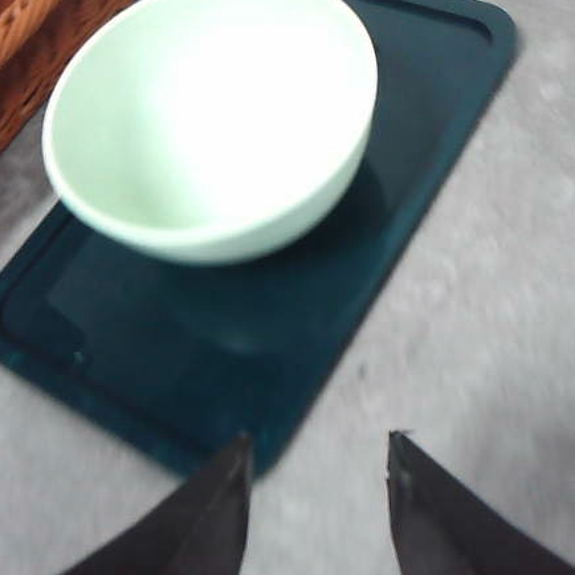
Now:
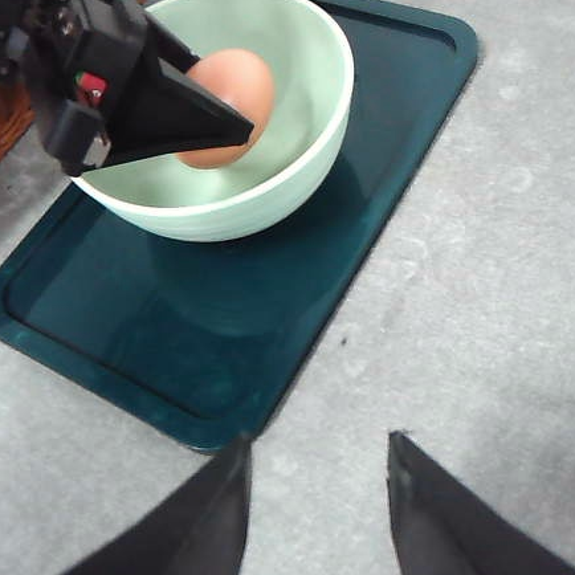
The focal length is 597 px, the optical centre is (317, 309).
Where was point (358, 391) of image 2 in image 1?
[377, 429]
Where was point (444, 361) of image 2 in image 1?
[473, 398]
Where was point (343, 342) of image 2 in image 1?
[361, 373]
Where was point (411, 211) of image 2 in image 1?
[438, 226]
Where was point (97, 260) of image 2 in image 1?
[97, 273]
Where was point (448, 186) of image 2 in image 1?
[480, 197]
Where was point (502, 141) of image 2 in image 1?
[542, 146]
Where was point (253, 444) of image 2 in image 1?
[262, 486]
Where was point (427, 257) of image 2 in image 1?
[455, 279]
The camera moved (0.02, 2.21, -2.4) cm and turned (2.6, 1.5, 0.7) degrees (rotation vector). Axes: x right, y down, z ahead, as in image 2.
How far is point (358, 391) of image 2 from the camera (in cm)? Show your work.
In image 1: (377, 429)
Lens distortion: small
With the camera's turn undone = (377, 429) rotated by (-2.6, -1.5, -0.7) degrees = (363, 456)
Parallax in y = 456 − 391 = 65 px
Pixels from centre = 456 − 309 = 147 px
Depth = (focal length × move down − pixels from centre × move ahead) / parallax = (597 × 2.21 − 147 × (-2.4)) / 65 = (1319.37 − (-352.8)) / 65 = 1672.17 / 65 = 25.7 cm
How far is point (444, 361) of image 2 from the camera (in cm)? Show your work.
In image 1: (473, 398)
Lens distortion: small
With the camera's turn undone = (473, 398) rotated by (-2.6, -1.5, -0.7) degrees = (459, 423)
Parallax in y = 423 − 361 = 62 px
Pixels from centre = 423 − 309 = 114 px
Depth = (focal length × move down − pixels from centre × move ahead) / parallax = (597 × 2.21 − 114 × (-2.4)) / 62 = (1319.37 − (-273.6)) / 62 = 1592.97 / 62 = 25.7 cm
